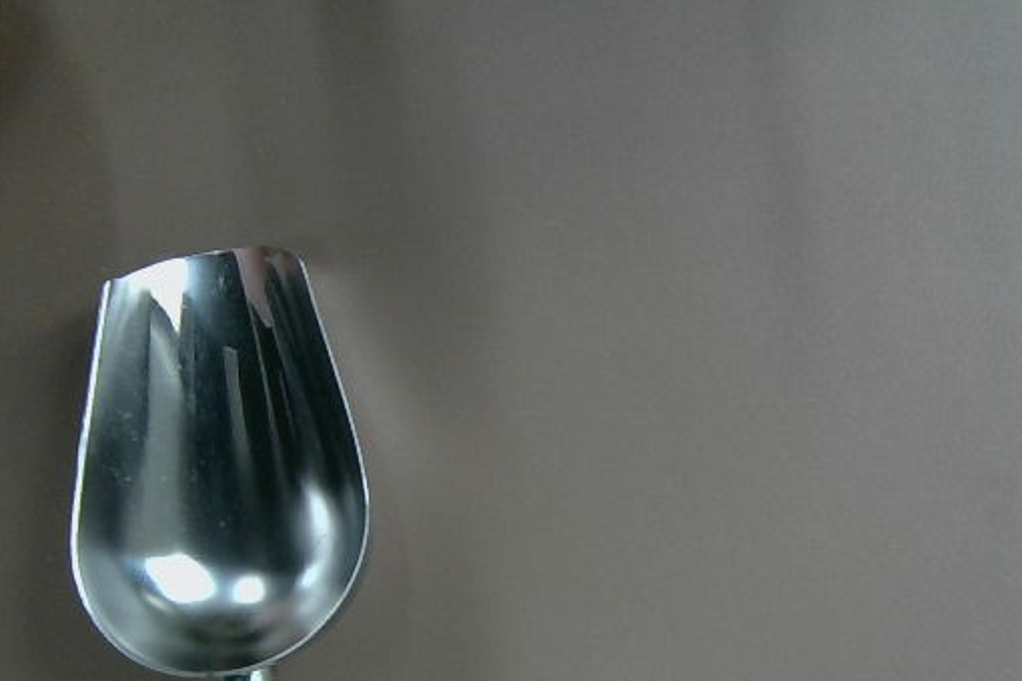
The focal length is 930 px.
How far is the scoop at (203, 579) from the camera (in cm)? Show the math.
Actual size ≈ 8.8 cm
Edge pixels: (74, 566), (349, 595)
Size in pixels = √((349 − 74)² + (595 − 566)²) = 277 px
Depth = focal length × actual size / size in pixels = 930 × 8.8 / 277 = 29.5 cm
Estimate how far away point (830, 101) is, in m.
0.339
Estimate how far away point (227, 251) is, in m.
0.330
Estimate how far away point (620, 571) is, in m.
0.343
